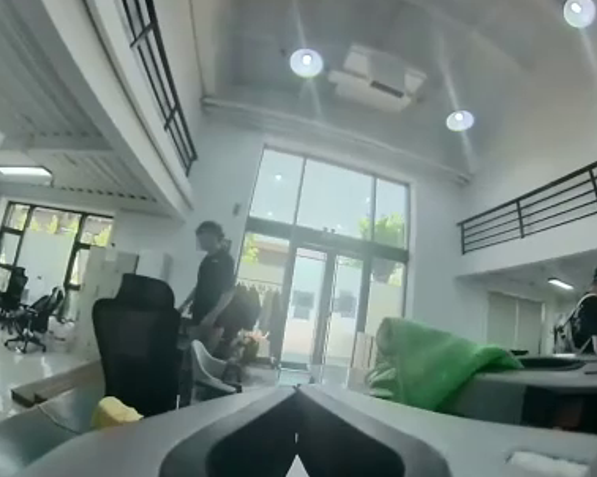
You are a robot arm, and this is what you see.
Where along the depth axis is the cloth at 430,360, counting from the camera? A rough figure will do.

5in

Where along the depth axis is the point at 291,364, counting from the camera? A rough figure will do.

152in

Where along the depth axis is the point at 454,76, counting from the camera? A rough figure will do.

139in

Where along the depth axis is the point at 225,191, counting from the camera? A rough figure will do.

168in

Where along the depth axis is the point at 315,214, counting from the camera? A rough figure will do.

186in

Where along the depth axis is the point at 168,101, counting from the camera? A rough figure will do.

112in

